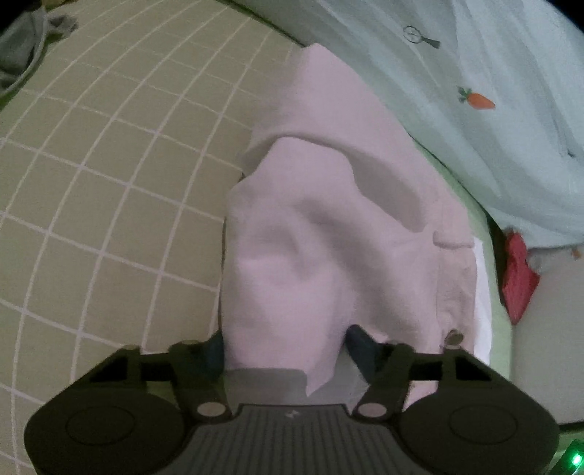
Input: Is the spot at x=395, y=76 or is the spot at x=491, y=159 the farther one from the camera?
Output: spot at x=491, y=159
Input: Point to the pale pink garment.
Output: x=328, y=227
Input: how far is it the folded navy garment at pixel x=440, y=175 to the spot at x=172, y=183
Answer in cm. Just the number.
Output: Not in frame.
Input: Between the spot at x=235, y=181 and the spot at x=307, y=147, what's closest to the camera?
Output: spot at x=307, y=147
